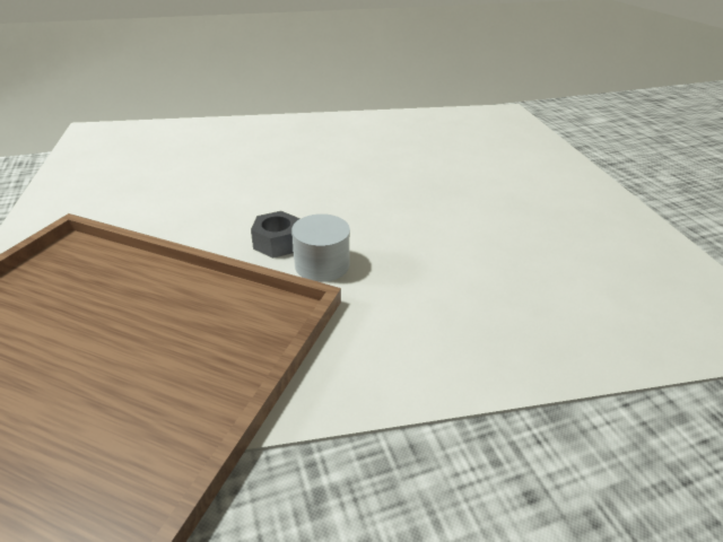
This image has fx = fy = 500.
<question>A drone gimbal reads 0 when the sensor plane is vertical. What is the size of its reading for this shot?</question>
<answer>38 deg</answer>
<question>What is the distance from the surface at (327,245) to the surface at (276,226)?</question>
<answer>6.9 cm</answer>
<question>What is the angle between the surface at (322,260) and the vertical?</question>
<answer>0 deg</answer>
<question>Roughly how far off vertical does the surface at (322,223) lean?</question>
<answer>90 deg</answer>
